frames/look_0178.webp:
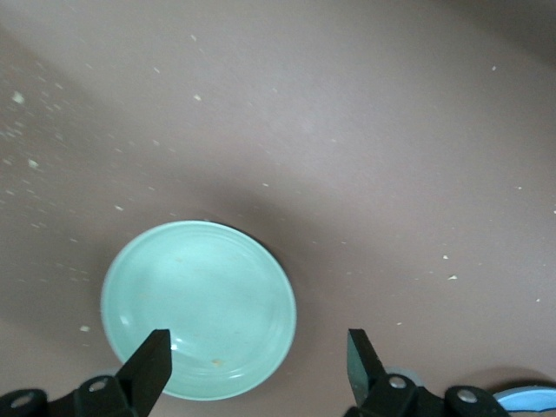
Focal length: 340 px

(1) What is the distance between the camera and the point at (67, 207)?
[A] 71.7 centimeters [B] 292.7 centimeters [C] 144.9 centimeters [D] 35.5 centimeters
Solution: [D] 35.5 centimeters
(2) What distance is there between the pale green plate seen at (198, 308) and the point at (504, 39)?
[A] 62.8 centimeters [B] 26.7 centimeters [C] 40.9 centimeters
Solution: [C] 40.9 centimeters
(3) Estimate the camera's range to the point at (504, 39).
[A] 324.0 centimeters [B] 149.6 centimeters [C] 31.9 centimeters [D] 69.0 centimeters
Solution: [C] 31.9 centimeters
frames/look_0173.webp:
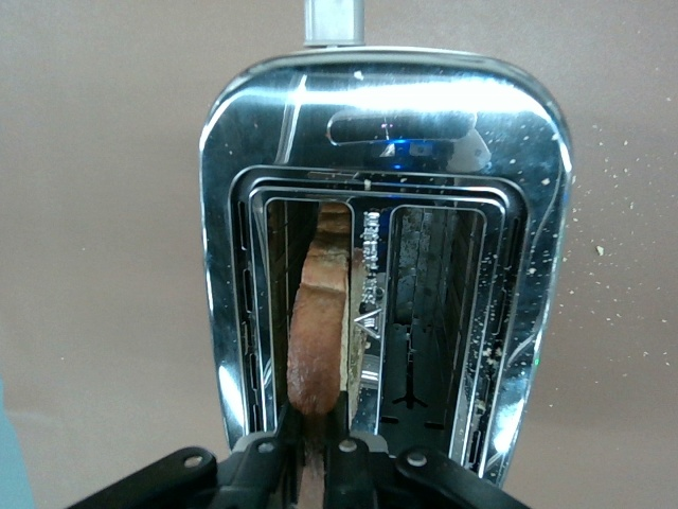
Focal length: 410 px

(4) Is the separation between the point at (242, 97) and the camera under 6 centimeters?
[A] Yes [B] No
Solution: [B] No
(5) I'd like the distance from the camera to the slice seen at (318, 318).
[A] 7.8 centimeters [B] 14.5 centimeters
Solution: [B] 14.5 centimeters
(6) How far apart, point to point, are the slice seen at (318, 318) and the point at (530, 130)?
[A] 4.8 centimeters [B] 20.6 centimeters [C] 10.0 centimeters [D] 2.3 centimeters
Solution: [C] 10.0 centimeters
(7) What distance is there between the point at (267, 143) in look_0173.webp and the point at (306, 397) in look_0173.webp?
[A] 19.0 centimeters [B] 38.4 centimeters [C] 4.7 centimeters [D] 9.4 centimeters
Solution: [D] 9.4 centimeters
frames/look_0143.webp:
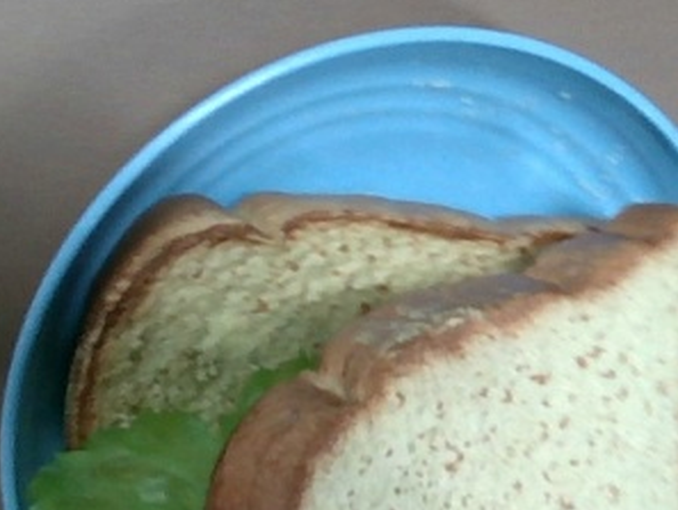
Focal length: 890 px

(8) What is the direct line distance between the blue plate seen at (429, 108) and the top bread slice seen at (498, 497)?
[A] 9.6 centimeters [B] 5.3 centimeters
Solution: [A] 9.6 centimeters
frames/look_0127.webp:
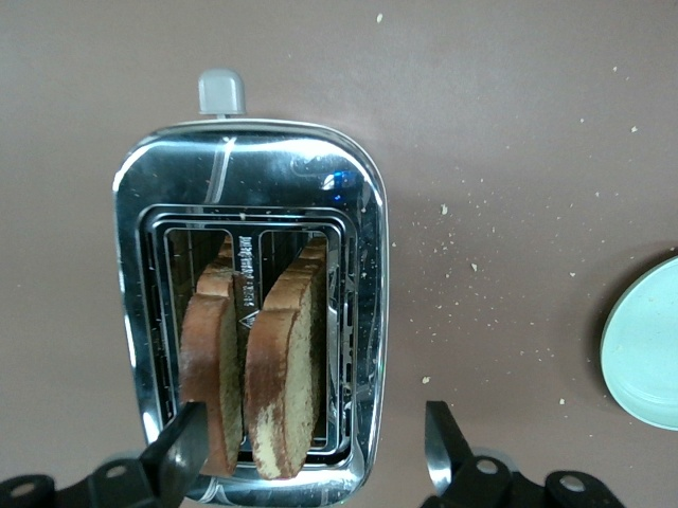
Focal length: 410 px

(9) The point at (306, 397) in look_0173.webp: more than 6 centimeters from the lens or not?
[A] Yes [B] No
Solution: [A] Yes
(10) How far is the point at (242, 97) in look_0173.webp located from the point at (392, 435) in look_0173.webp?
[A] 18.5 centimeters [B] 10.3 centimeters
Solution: [A] 18.5 centimeters
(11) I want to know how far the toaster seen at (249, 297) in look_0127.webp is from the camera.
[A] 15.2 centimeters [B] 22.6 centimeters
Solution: [B] 22.6 centimeters
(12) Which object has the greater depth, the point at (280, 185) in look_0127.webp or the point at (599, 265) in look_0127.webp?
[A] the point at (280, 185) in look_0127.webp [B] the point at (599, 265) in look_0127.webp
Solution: [B] the point at (599, 265) in look_0127.webp
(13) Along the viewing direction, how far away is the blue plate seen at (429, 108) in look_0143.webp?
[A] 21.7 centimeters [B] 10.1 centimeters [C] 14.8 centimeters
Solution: [A] 21.7 centimeters
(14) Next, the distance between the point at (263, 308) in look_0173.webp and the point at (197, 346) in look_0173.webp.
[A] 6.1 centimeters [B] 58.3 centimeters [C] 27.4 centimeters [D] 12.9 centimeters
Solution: [C] 27.4 centimeters
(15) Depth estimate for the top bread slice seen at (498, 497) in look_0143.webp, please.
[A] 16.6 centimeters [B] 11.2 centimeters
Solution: [A] 16.6 centimeters
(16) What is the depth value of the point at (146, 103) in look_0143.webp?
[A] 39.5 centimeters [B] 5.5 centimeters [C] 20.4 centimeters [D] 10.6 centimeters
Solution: [C] 20.4 centimeters
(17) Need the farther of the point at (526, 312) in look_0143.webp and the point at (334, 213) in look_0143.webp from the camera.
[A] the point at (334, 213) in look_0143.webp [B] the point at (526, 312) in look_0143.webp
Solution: [A] the point at (334, 213) in look_0143.webp
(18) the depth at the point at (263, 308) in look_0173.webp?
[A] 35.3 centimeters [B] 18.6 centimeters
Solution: [B] 18.6 centimeters
